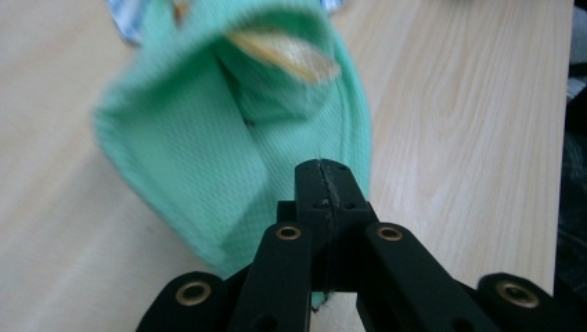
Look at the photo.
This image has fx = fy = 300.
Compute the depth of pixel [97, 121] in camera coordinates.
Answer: 8.5 cm from the camera.
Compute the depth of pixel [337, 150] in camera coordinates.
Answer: 12.5 cm from the camera.
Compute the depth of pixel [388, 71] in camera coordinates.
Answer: 16.8 cm from the camera.
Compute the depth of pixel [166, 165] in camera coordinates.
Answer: 9.3 cm from the camera.
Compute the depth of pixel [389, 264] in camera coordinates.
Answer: 6.0 cm from the camera.
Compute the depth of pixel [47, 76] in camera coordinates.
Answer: 13.5 cm from the camera.
